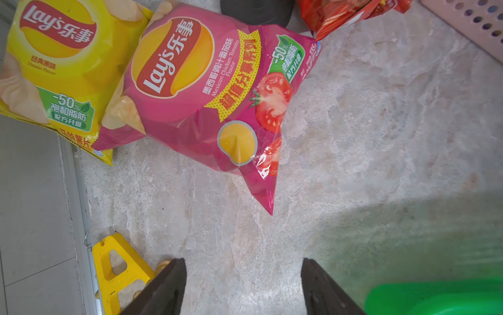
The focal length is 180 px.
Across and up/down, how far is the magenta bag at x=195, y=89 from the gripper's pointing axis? left: 46 mm / up: 71 mm
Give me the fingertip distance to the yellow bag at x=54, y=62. 293 mm
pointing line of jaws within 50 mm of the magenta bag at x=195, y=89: no
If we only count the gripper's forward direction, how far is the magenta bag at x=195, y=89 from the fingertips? 113 mm
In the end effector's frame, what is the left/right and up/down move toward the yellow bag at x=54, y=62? left: 220 mm / up: 94 mm
